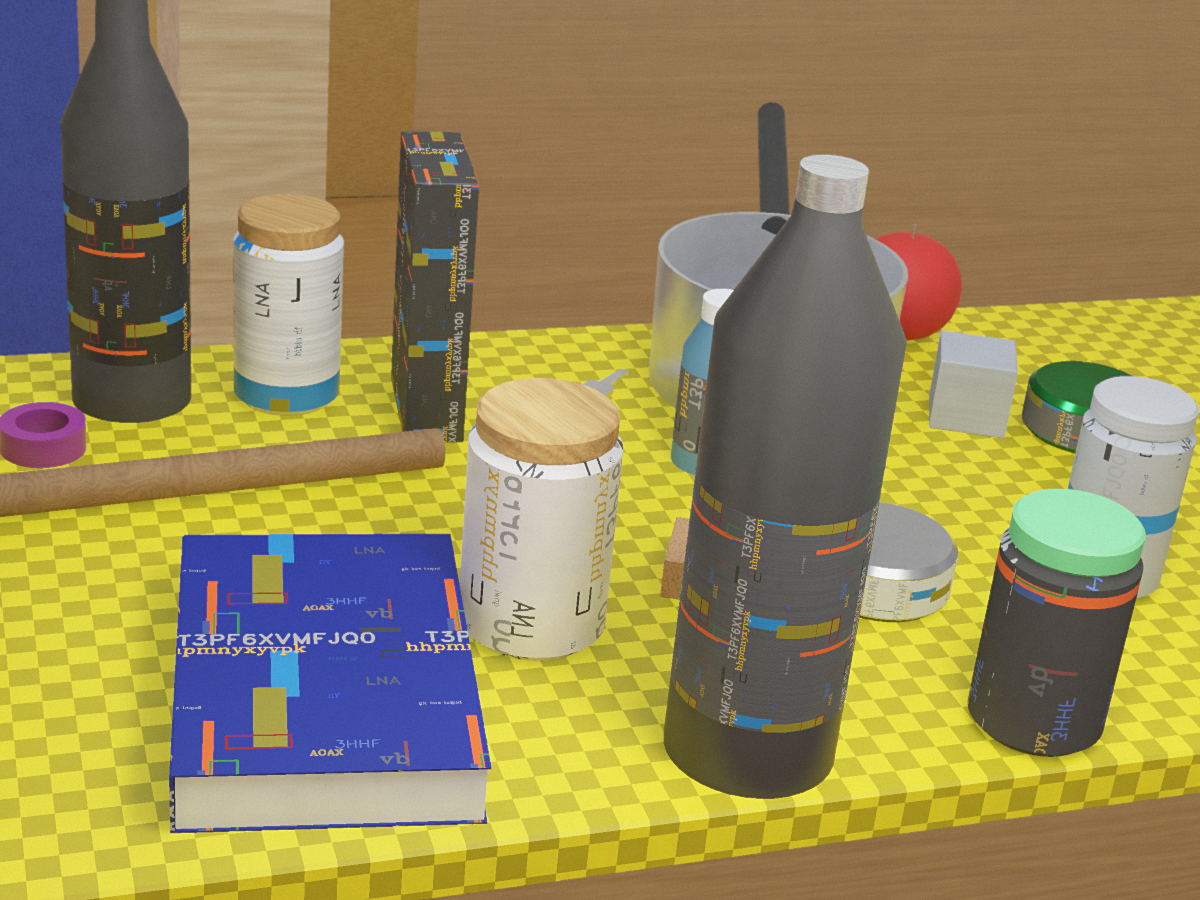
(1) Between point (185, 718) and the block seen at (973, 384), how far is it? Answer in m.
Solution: 0.62 m
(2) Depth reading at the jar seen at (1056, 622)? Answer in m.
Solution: 0.98 m
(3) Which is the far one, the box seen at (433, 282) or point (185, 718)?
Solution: The box seen at (433, 282)
